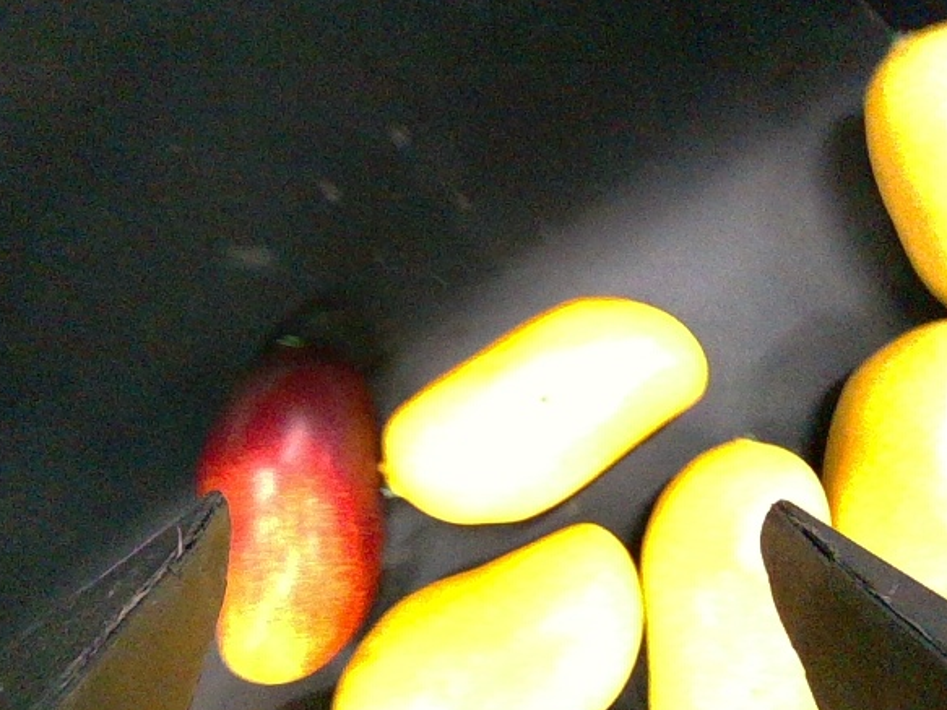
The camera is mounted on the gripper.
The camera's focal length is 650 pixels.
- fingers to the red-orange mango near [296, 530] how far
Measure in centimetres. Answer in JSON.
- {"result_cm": 12.7}
